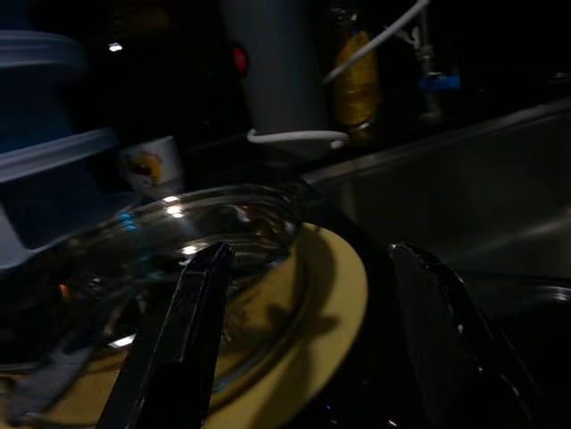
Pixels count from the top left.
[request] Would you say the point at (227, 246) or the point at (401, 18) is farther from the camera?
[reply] the point at (401, 18)
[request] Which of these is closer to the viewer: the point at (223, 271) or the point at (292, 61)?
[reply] the point at (223, 271)
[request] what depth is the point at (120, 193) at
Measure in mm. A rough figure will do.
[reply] 538 mm
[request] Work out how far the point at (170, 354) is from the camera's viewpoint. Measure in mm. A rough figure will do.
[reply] 65 mm
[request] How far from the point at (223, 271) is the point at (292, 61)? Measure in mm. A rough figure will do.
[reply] 446 mm
